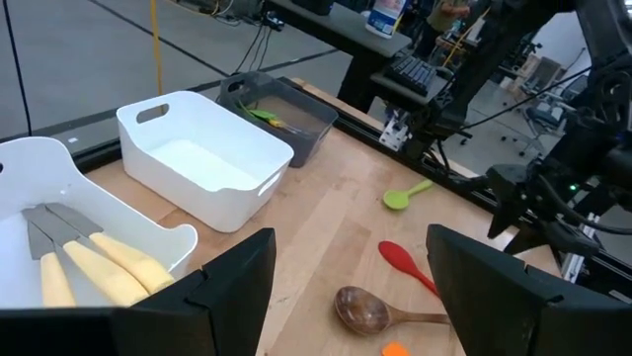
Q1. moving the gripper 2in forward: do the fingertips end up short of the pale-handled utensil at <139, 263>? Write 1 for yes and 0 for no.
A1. 1

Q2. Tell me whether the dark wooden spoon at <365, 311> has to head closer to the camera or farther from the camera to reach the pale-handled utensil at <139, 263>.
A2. closer

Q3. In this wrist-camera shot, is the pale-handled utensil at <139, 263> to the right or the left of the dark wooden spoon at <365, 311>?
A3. left

